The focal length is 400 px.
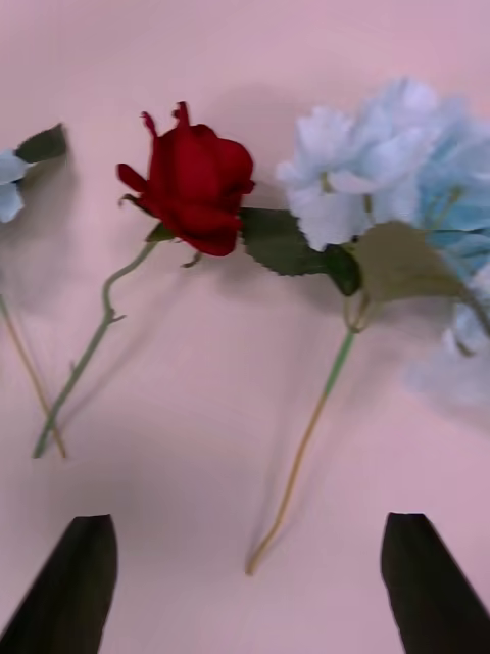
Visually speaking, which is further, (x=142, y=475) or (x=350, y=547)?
(x=142, y=475)

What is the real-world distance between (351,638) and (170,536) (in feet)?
0.478

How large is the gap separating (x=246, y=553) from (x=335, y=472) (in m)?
0.094

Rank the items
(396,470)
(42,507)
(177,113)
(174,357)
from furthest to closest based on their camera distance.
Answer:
(42,507)
(174,357)
(396,470)
(177,113)

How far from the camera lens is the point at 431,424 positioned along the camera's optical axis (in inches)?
9.74

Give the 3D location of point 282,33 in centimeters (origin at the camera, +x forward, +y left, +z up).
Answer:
(26.6, -2.8, 19.8)

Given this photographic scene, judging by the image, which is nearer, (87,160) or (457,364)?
(457,364)

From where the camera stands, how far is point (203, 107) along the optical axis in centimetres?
28.8

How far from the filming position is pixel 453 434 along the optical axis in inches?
9.59

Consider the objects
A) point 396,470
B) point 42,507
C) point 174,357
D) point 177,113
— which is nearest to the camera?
point 177,113

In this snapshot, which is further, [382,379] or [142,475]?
[142,475]

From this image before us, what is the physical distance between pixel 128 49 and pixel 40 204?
0.143 m

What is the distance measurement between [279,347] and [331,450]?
0.077 m

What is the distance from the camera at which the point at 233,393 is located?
0.954 feet

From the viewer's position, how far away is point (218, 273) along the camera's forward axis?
0.290 meters

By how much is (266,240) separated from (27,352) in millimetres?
248

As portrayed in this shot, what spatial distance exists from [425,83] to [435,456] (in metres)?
0.228

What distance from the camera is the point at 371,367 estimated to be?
0.846 ft

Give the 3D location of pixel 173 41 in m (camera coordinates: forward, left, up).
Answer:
(0.293, 0.049, 0.212)

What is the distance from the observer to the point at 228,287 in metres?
0.288

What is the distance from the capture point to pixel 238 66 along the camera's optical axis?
0.911 ft

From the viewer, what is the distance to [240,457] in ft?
0.956

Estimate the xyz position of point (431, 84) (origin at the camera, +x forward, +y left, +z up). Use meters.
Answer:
(0.238, -0.115, 0.147)
